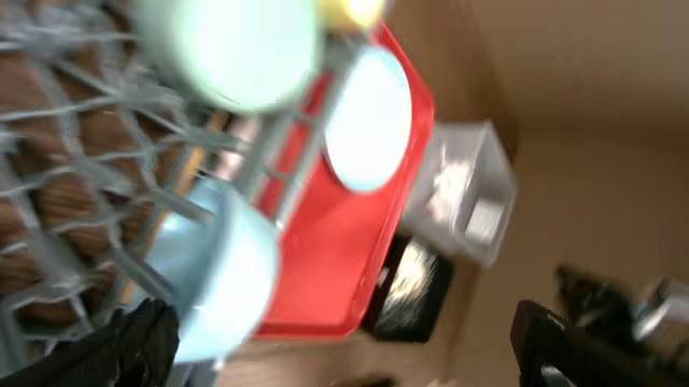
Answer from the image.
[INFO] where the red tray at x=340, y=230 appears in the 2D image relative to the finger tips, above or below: above
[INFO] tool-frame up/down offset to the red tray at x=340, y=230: down by 18.5 cm
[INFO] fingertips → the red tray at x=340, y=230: 38.5 cm
